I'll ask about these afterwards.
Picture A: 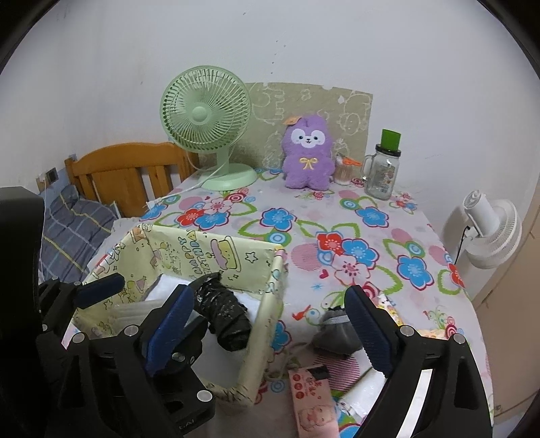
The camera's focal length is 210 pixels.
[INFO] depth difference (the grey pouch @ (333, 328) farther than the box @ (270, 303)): 4.1 centimeters
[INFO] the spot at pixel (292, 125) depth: 53.3 centimeters
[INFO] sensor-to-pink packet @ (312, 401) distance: 15.4 centimeters
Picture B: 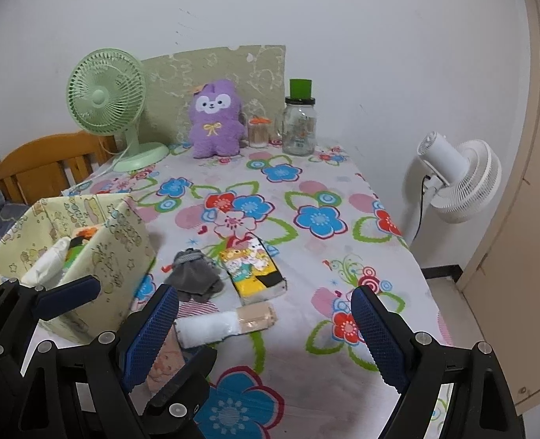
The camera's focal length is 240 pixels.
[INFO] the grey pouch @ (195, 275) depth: 23.8 centimeters
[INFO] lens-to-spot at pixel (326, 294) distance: 25.3 centimeters
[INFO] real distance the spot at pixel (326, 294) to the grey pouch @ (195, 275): 14.2 centimeters
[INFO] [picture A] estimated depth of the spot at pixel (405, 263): 31.8 centimeters
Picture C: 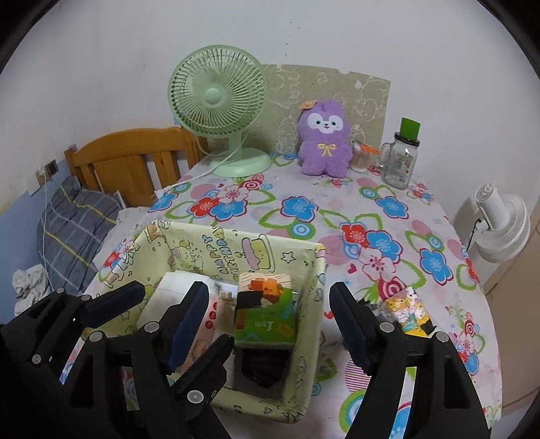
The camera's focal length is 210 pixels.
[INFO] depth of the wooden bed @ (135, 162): 70.3 centimeters
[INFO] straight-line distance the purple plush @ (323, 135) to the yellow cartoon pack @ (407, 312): 43.1 centimeters
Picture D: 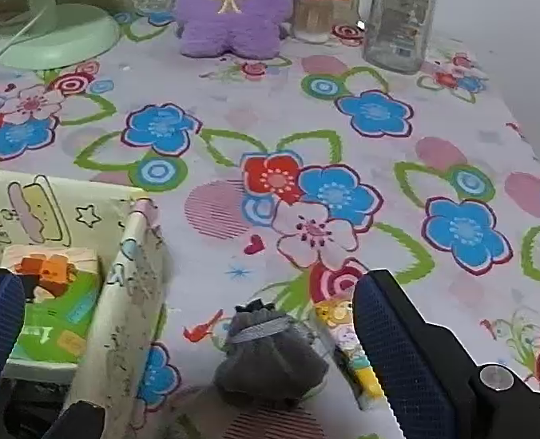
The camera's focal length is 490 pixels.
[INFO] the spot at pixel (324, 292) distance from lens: 33.6 centimeters
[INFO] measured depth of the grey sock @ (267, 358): 25.9 centimeters
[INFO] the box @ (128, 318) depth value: 21.2 centimeters
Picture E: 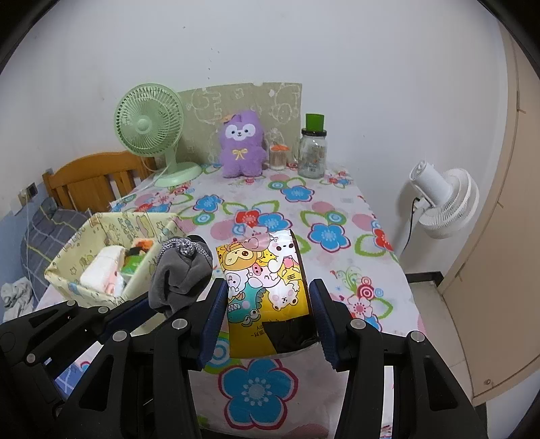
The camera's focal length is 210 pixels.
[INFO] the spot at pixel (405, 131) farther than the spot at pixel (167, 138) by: 10.9 centimeters
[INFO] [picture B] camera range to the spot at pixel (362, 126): 67.7 centimeters
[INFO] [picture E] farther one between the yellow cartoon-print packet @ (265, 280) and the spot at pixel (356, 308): the spot at pixel (356, 308)
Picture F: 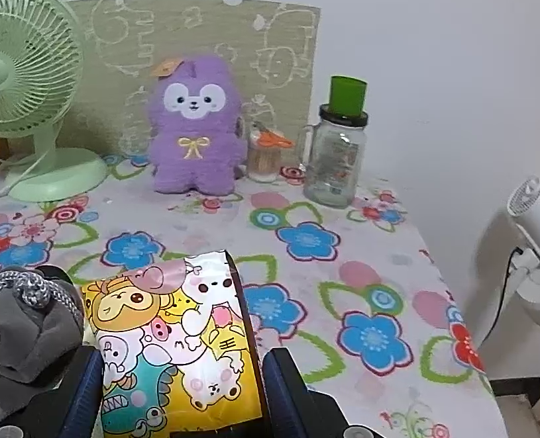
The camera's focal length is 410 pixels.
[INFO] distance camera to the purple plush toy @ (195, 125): 57.4 centimeters
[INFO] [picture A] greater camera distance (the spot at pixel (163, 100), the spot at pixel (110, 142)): the spot at pixel (110, 142)
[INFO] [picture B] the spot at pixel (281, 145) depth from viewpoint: 64.9 centimeters
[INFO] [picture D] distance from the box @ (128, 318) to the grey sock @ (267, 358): 8.4 centimeters
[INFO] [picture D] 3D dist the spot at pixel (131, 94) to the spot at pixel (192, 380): 32.7 centimeters
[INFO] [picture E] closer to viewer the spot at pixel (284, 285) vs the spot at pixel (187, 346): the spot at pixel (187, 346)
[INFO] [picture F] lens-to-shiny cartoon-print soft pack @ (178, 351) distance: 10.9 centimeters
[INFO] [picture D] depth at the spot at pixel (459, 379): 8.3 centimeters
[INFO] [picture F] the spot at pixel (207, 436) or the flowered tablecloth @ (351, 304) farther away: the flowered tablecloth @ (351, 304)
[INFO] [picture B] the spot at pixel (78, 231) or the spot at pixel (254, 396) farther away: the spot at pixel (78, 231)
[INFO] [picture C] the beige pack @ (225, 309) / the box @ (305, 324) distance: 8.8 centimeters
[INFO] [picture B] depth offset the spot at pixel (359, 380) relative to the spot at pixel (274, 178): -30.8 centimeters
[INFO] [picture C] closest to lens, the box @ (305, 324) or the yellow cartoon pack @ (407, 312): the box
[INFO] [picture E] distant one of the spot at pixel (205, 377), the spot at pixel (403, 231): the spot at pixel (403, 231)
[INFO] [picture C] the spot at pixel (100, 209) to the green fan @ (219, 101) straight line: 76.5 centimeters
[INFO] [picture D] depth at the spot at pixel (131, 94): 49.1 centimeters
